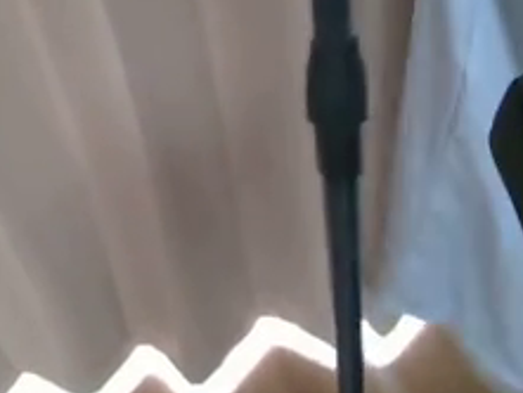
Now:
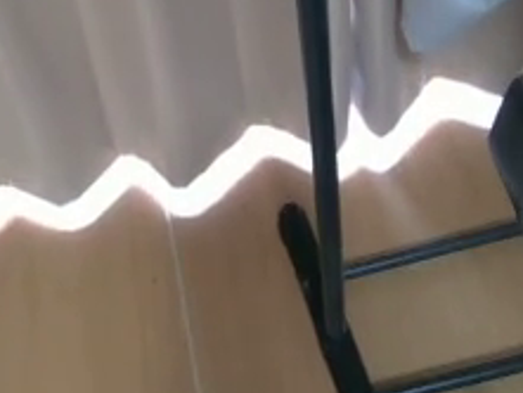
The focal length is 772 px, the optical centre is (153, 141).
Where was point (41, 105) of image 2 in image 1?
[76, 340]
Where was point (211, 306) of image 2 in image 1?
out of view
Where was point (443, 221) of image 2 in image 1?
out of view
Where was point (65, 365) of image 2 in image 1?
out of view
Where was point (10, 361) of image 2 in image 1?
out of view
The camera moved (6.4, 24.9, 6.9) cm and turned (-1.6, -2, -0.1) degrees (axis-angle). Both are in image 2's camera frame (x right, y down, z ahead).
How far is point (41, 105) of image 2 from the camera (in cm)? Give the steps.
Same point in image 1: (76, 340)
Lens distortion: small
With the camera's turn undone = (76, 340) rotated by (1.6, 2, 0.1) degrees = (103, 317)
Shift in y = 317 - 105 = 212 px
Pixels from centre = 317 - 141 = 176 px
Depth = (focal length · move down - pixels from centre · move ahead) / shift = (772 · 24.9 - 176 · 6.9) / 212 = (19222.8 - 1214.4) / 212 = 18008.4 / 212 = 84.9 cm
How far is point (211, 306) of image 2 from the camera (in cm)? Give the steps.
Same point in image 1: out of view, so can't triangulate
Depth ≈ 92.3 cm
